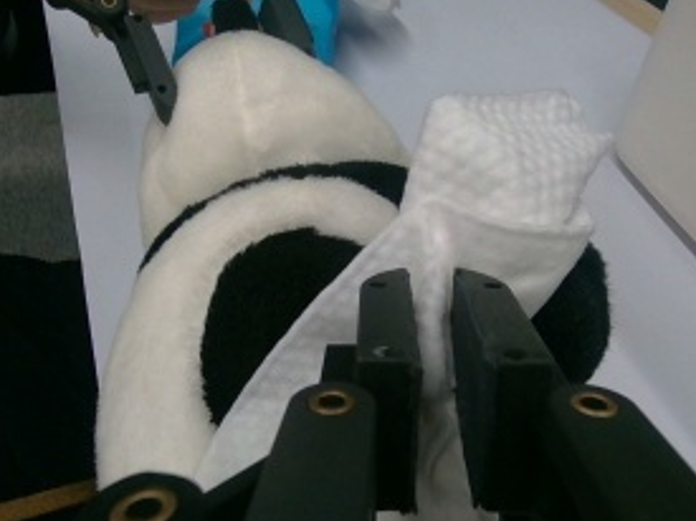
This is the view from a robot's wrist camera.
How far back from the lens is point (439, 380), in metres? 0.098 metres
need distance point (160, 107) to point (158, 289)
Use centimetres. 8.8 centimetres
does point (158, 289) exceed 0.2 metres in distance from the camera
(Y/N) N
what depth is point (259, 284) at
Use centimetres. 14.7 centimetres
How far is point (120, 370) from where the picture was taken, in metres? 0.146 metres
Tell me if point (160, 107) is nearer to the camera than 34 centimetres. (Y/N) Y
